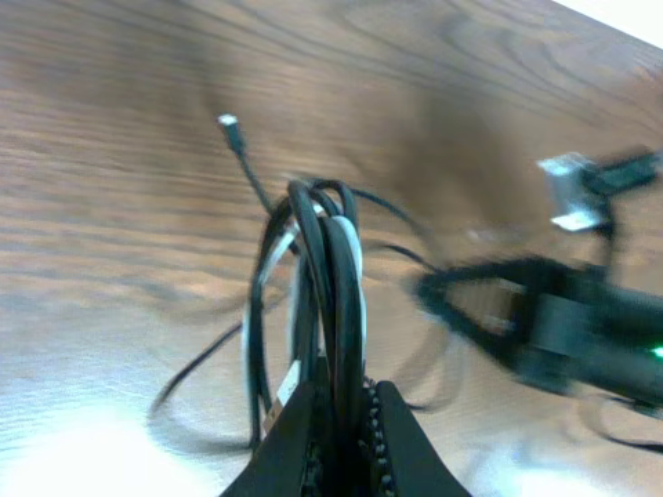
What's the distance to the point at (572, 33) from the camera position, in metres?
0.581 metres
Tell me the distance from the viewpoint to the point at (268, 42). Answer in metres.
0.365 metres
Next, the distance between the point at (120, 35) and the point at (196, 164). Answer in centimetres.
9.9 centimetres
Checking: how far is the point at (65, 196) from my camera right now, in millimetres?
290 millimetres
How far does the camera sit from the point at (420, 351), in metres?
0.423 metres
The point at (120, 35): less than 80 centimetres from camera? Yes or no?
Yes
